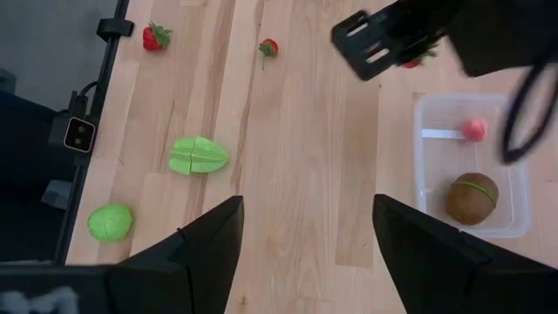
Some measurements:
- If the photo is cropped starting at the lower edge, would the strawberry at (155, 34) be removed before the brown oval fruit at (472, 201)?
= no
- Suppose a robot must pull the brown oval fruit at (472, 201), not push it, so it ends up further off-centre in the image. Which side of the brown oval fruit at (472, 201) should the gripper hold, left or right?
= right
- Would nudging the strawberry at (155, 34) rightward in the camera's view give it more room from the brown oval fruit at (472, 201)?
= no
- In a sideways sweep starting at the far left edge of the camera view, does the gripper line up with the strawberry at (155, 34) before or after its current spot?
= before
